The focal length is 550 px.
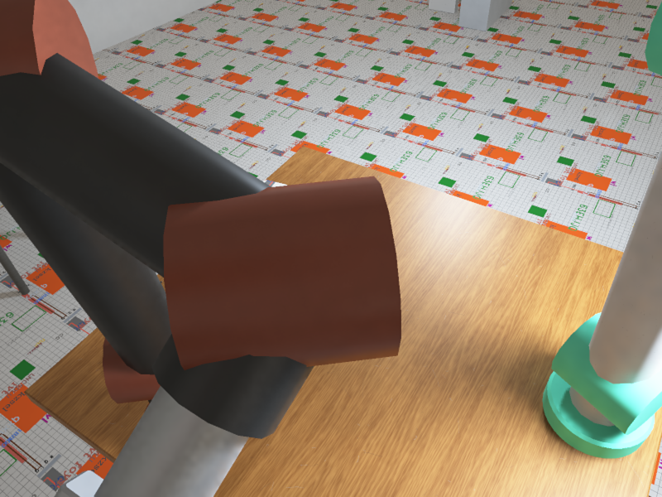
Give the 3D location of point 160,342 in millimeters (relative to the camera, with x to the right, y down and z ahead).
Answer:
(-169, 93, 540)

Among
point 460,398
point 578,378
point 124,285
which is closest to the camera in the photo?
point 124,285

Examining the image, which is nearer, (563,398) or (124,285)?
(124,285)

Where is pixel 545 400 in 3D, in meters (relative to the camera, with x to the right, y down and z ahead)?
(0.280, 0.198, 0.713)

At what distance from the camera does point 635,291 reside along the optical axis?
503 millimetres

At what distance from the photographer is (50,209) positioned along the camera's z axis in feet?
1.201

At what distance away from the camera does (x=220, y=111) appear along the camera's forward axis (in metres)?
2.691

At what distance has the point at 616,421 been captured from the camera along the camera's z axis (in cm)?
61.6

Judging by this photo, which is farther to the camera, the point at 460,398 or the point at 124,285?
the point at 460,398

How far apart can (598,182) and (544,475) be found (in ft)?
5.832

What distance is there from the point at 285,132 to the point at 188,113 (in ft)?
1.747

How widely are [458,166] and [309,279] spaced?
7.047 ft

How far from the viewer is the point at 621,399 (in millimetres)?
601

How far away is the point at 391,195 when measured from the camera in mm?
1059

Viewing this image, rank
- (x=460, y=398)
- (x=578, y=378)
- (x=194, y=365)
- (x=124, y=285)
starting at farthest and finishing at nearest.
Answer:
(x=460, y=398), (x=578, y=378), (x=124, y=285), (x=194, y=365)

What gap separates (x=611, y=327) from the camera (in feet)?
1.841

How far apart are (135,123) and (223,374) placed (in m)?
0.132

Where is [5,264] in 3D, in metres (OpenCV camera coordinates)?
(-1.054, 0.052, 1.771)

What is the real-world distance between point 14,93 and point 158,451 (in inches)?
7.54

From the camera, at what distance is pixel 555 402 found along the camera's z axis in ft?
2.275

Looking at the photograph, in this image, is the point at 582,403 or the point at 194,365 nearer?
the point at 194,365

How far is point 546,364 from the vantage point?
30.47 inches

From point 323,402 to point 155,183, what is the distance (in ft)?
1.809
